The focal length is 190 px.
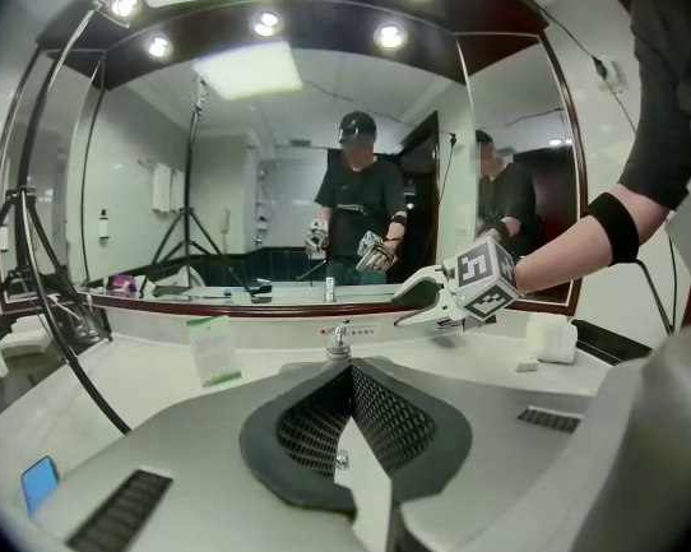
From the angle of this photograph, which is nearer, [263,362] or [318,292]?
[263,362]

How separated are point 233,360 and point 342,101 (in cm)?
172.7

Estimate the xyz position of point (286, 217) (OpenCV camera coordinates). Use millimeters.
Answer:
(-743, -727, 2278)

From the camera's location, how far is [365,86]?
0.960 meters

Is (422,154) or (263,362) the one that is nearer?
(263,362)

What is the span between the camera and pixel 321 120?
142.4 centimetres

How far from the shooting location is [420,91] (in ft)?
3.111

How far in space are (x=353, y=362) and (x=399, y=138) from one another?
1.985 metres

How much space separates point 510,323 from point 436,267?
457 mm

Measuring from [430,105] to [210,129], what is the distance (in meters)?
1.968

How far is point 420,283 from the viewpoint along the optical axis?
327mm

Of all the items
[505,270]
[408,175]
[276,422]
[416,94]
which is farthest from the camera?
[408,175]

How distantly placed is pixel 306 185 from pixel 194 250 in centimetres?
146.7

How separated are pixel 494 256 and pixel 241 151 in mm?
2123

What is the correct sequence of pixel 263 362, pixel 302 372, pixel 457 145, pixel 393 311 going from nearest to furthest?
pixel 302 372 < pixel 263 362 < pixel 393 311 < pixel 457 145

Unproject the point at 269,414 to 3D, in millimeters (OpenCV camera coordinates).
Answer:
(-27, 50, 59)

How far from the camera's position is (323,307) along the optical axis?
0.494 meters

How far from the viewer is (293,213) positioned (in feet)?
7.486

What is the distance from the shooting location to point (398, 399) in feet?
0.233

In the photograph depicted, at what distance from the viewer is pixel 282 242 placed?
2363 millimetres

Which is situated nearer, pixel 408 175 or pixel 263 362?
pixel 263 362

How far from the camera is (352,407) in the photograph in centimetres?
10.2

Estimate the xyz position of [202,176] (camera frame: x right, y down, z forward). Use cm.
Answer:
(-139.0, -93.4, 146.2)
